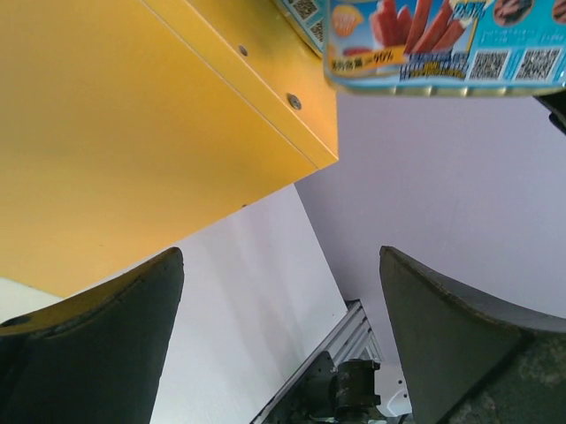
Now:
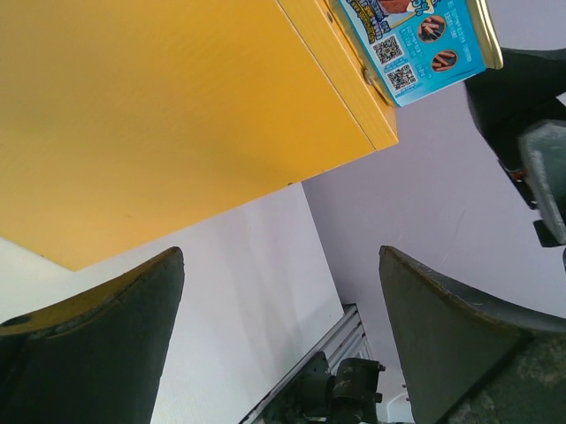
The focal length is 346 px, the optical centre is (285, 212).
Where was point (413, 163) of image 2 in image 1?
[403, 155]
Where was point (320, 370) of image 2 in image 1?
[325, 370]
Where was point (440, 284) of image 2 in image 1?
on the gripper
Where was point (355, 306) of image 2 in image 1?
[358, 301]
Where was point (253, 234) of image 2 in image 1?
[246, 241]
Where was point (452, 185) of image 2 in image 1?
[444, 174]
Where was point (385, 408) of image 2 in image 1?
[386, 408]
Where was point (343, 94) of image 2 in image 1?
[273, 121]
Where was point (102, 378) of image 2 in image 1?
on the gripper
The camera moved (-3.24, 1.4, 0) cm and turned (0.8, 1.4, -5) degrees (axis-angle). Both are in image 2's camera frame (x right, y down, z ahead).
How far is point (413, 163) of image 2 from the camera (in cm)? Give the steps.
In image 1: (403, 155)
Lens distortion: small
Corrected for the turn = (403, 155) rotated by (-0.8, -1.4, 5) degrees = (398, 170)
Shift in x = 398 - 413 = -15 px
Pixels from centre = 398 - 285 = 113 px
Depth = (focal length * move right - pixels from centre * move ahead) / shift = (346 * (-3.24) - 113 * 0) / (-15) = (-1121.04 - 0) / (-15) = -1121.04 / (-15) = 74.7 cm
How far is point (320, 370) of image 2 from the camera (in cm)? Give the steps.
In image 1: (325, 370)
Lens distortion: small
Corrected for the turn = (325, 370) rotated by (-0.8, -1.4, 5) degrees = (303, 378)
Shift in x = 303 - 320 = -17 px
Pixels from centre = 303 - 285 = 18 px
Depth = (focal length * move right - pixels from centre * move ahead) / shift = (346 * (-3.24) - 18 * 0) / (-17) = (-1121.04 - 0) / (-17) = -1121.04 / (-17) = 65.9 cm
